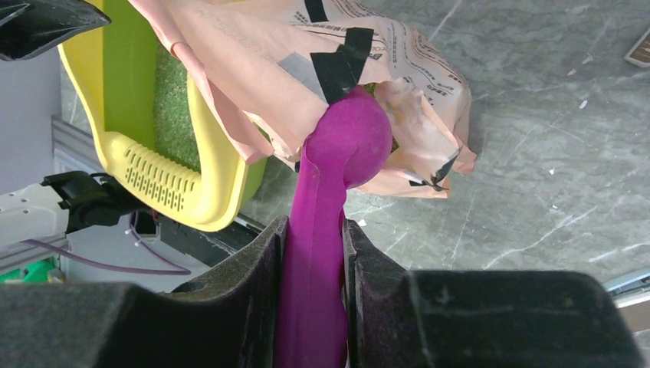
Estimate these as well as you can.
Now determine: the spot at (515, 239) or the spot at (231, 47), which is farther from the camera? Answer: The spot at (515, 239)
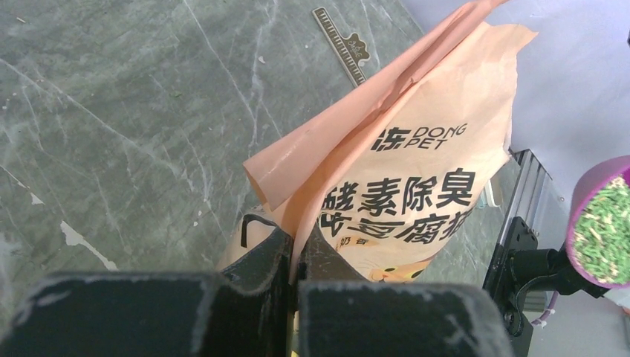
Now determine: the spot at (171, 95) or the spot at (358, 279), which is farther from the camera? Answer: The spot at (171, 95)
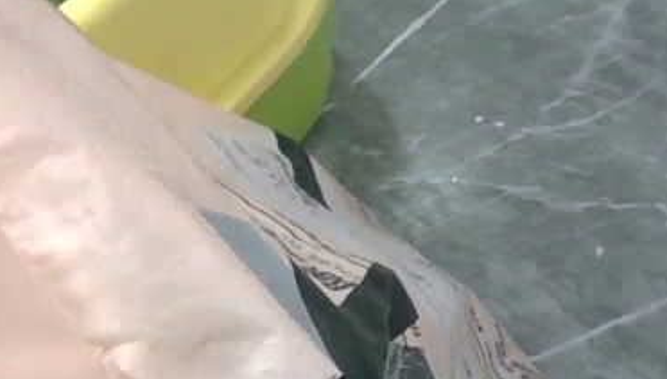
Now determine: the spot at (601, 351) or the spot at (379, 8), which is farther from the camera? Answer: The spot at (379, 8)
